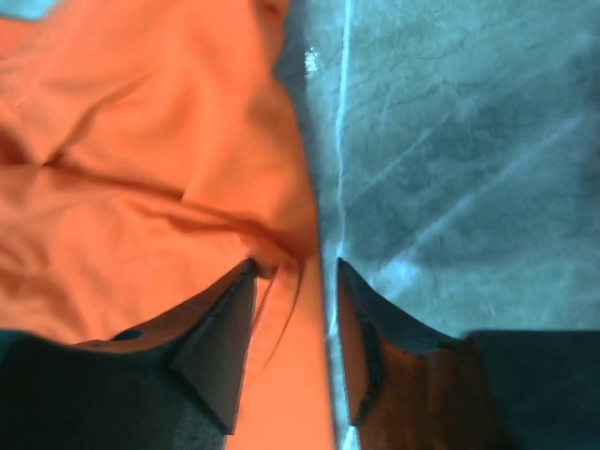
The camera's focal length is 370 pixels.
the orange cloth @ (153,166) lateral offset relative to the gripper - left: 2.2 in
the orange cloth forward distance from tips along the approach axis - 1.1 in
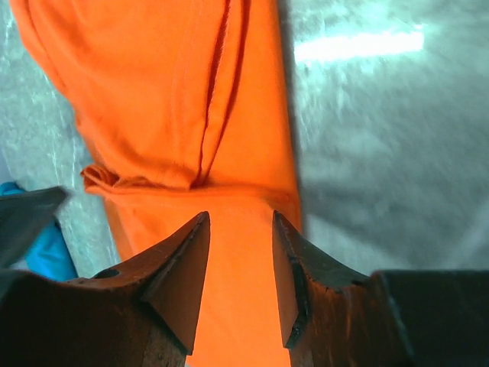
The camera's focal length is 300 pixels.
the orange cloth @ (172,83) lateral offset relative to the gripper - left: 1.4 in
the orange cloth forward distance from tips along the approach axis - 2.3 in
